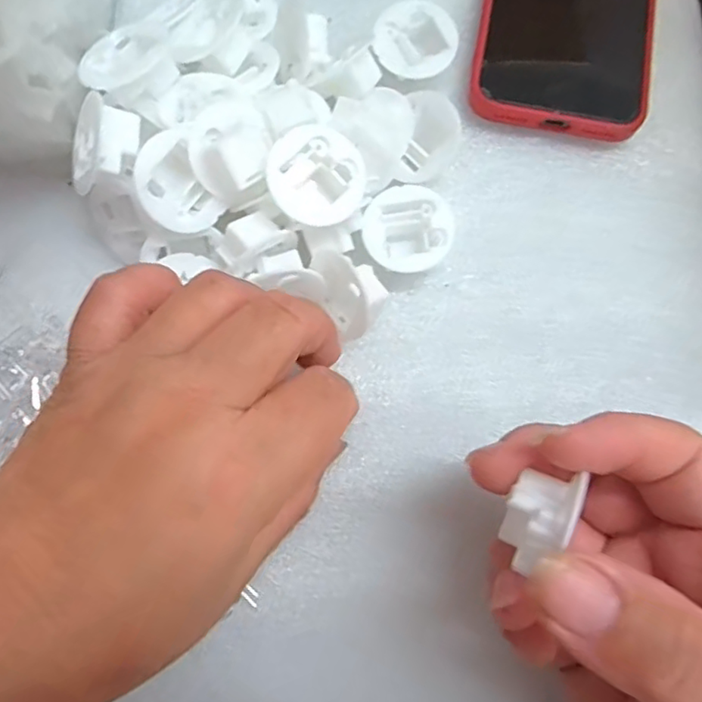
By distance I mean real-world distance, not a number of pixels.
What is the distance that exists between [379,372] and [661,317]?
0.359 ft

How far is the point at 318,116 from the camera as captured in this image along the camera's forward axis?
210 millimetres

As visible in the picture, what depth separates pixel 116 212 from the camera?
217 mm

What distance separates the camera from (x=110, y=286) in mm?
168

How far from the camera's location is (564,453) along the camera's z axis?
0.147 meters

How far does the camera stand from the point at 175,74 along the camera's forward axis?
0.695 ft

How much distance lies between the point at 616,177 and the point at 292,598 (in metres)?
0.203

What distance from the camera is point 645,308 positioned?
8.92 inches

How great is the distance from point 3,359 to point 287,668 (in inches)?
5.82

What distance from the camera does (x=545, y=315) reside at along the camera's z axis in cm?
22.7

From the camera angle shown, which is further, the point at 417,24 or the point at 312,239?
the point at 417,24

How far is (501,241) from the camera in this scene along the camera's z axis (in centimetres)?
23.3

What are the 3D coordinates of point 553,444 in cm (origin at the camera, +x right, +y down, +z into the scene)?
(5.0, 2.3, 14.8)

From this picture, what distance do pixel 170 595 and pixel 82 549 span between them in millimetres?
23

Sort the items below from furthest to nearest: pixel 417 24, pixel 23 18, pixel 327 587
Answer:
pixel 417 24 > pixel 327 587 > pixel 23 18

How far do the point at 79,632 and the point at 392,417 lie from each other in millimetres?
121

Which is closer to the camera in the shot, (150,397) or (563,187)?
(150,397)

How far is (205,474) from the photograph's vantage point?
0.142 m

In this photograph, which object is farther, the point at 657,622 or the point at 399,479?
the point at 399,479

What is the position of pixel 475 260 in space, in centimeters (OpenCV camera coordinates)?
(4.8, -3.5, 23.1)

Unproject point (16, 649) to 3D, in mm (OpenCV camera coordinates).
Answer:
(-74, 66, 131)

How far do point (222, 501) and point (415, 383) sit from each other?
0.098 m

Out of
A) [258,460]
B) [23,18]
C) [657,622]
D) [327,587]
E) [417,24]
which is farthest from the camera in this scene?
[417,24]
